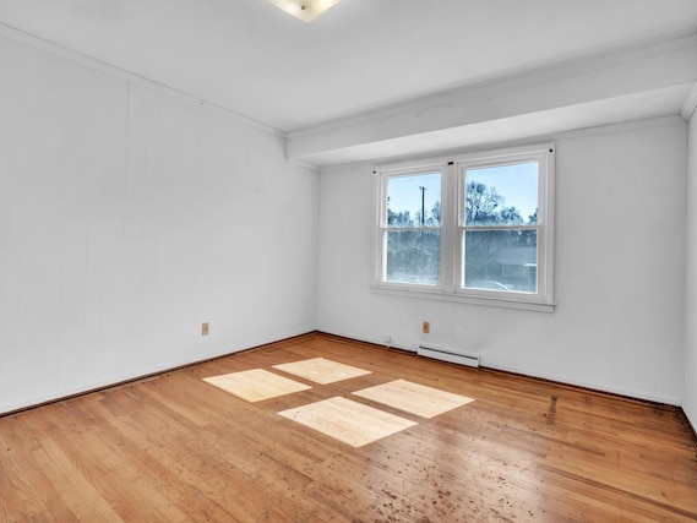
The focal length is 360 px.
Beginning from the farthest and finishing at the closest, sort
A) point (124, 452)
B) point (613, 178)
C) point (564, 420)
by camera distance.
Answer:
1. point (613, 178)
2. point (564, 420)
3. point (124, 452)

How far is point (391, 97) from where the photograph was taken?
10.9 feet

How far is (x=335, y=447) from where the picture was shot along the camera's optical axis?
83.8 inches

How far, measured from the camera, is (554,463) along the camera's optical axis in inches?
79.9

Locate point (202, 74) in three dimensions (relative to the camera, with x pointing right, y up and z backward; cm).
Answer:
(-119, 152, -294)

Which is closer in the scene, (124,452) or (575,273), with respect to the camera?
(124,452)

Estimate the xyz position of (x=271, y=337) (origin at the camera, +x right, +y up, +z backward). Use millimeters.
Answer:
(-931, -914, -4367)

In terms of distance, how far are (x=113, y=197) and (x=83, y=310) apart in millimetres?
913

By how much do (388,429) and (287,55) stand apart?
2.69m

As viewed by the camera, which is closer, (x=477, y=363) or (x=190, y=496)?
(x=190, y=496)

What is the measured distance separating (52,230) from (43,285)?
396mm

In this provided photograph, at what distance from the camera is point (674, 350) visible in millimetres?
2860

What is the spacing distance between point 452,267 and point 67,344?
3488mm

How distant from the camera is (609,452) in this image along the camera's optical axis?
2.16 m

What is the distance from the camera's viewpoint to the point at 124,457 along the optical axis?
1.96 metres

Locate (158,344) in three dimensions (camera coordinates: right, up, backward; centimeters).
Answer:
(-172, -75, -325)

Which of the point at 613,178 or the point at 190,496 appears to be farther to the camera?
the point at 613,178

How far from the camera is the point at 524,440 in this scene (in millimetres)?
2279

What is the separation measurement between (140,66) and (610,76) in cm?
348

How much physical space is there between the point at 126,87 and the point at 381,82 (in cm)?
209

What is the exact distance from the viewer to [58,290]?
2605mm

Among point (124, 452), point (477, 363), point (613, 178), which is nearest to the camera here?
point (124, 452)

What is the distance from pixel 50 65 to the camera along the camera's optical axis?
2.54 meters
